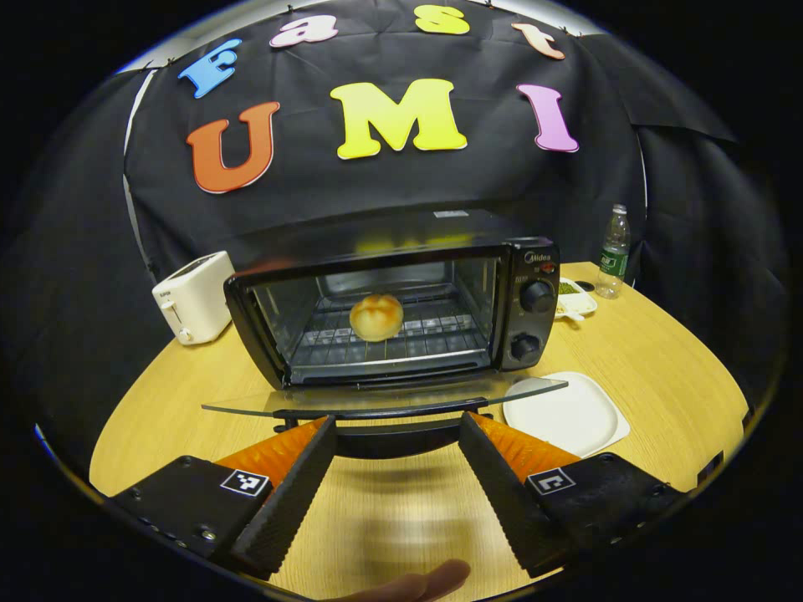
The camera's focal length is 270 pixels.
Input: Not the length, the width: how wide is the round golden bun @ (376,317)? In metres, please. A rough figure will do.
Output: 0.06 metres.
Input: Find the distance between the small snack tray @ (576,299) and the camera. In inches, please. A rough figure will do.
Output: 16 inches.
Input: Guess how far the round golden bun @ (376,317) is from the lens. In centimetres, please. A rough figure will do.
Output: 31 centimetres.
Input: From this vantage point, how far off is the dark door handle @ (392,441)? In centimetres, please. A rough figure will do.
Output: 13 centimetres.
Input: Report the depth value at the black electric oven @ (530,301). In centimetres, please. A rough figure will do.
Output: 22 centimetres.
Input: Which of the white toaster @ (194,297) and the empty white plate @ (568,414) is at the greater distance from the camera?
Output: The white toaster.
